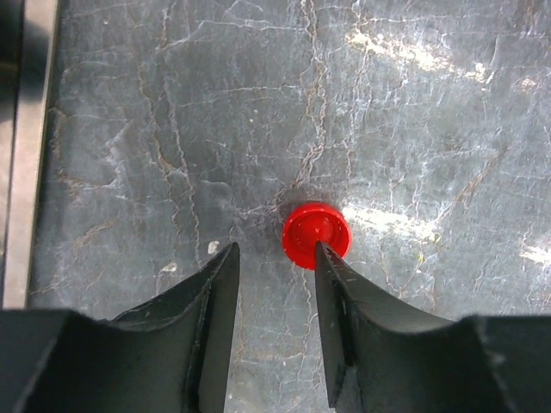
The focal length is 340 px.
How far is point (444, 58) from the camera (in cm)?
13.2
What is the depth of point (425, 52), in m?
0.132
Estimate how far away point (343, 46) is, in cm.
13.2
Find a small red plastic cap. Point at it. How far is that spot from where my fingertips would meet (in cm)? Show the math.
Where the fingertips would meet: pixel (276, 250), depth ≈ 14.9 cm
Small red plastic cap: pixel (316, 221), depth ≈ 15.0 cm
Forward = object depth - fingertip depth = 15.0 - 14.9 = 0.1 cm
Right of the fingertips ≈ 1.8 cm
Down from the fingertips ≈ -1.3 cm
Straight-line distance = √(forward² + right² + down²) = √(0.1² + 1.8² + (-1.3)²) = 2.2 cm
